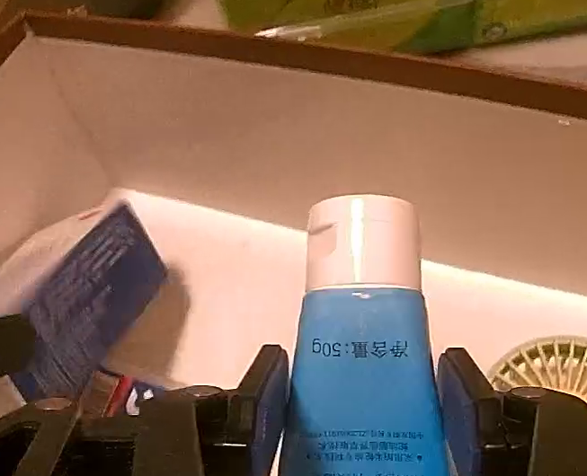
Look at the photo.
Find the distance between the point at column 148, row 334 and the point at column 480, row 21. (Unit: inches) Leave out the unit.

9.3

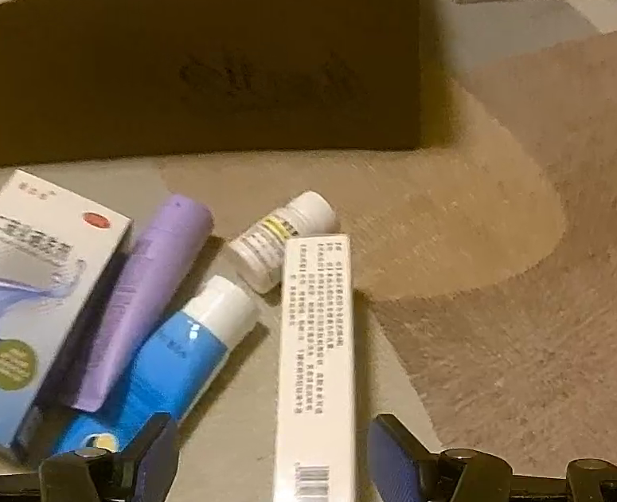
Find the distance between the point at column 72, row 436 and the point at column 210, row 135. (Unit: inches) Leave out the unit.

7.0

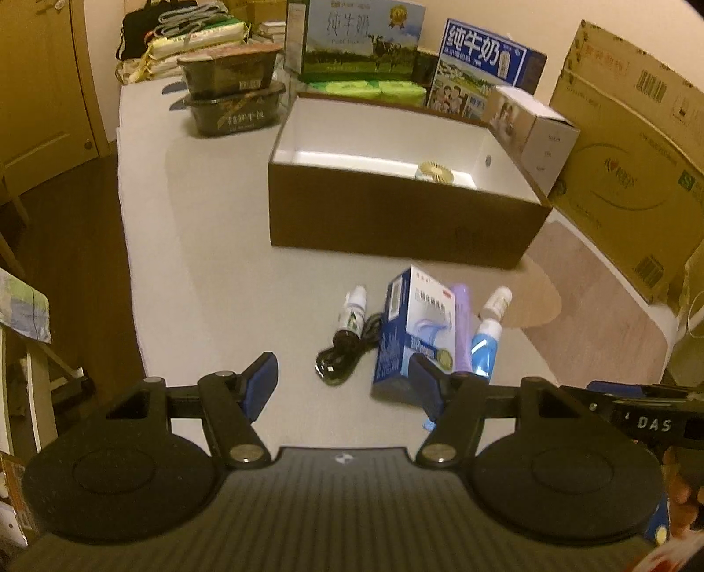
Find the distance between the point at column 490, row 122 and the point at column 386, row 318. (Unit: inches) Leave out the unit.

17.6

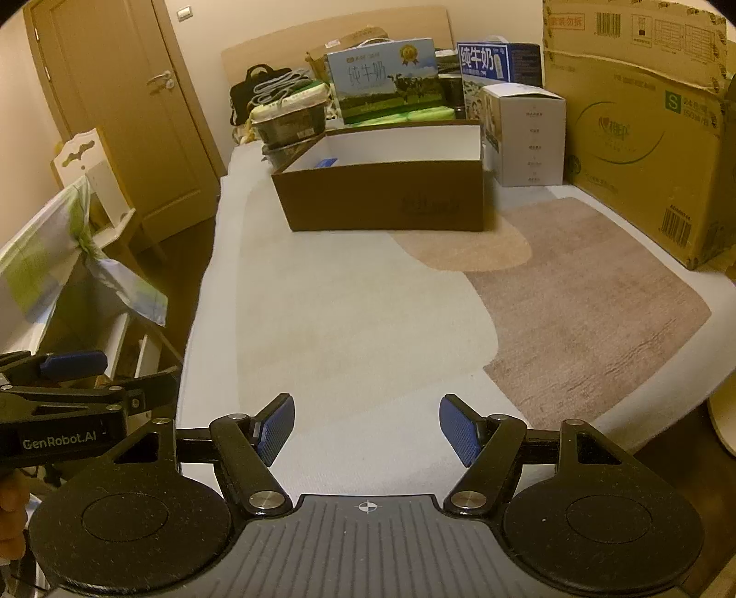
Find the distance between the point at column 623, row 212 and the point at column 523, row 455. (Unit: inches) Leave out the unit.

23.5

